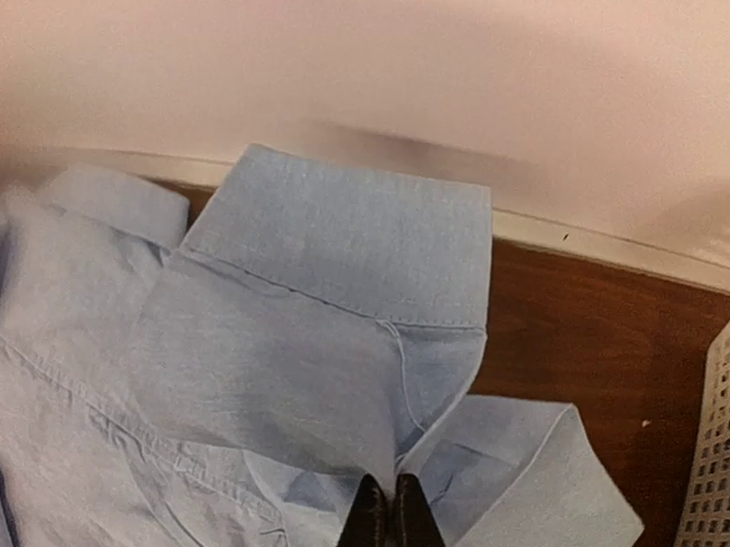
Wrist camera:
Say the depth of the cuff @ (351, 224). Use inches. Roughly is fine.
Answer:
7 inches
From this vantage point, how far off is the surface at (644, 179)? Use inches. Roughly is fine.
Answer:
8 inches
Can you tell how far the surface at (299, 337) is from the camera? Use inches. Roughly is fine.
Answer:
6 inches
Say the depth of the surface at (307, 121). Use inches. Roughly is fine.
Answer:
10 inches
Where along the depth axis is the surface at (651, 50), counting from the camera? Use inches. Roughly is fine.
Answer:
6 inches
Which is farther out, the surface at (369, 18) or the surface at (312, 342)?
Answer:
the surface at (369, 18)
